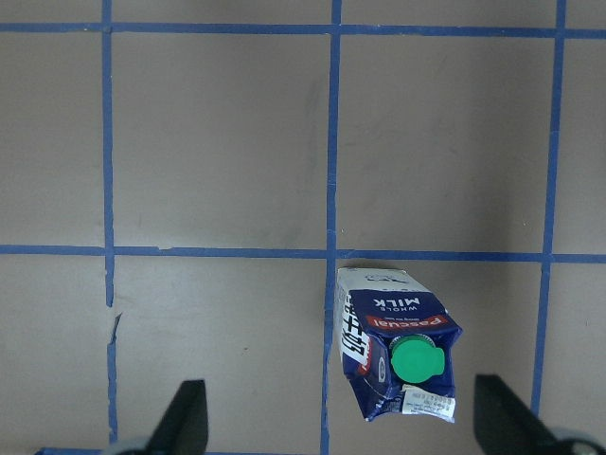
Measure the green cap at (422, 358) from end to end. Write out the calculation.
Actual span: about 3.5 cm
Endpoints: (391, 358), (444, 358)
Span in the image = 444 - 391 = 53 px
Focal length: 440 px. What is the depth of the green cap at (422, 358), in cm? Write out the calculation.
Distance from the camera = focal length * actual span / span in the image = 440 * 3.5 / 53 = 29.1 cm
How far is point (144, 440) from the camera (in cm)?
50.4
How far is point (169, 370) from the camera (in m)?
0.496
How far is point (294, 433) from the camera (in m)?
0.502
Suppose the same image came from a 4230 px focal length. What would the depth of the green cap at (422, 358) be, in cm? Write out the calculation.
Distance from the camera = focal length * actual span / span in the image = 4230 * 3.5 / 53 = 279.3 cm
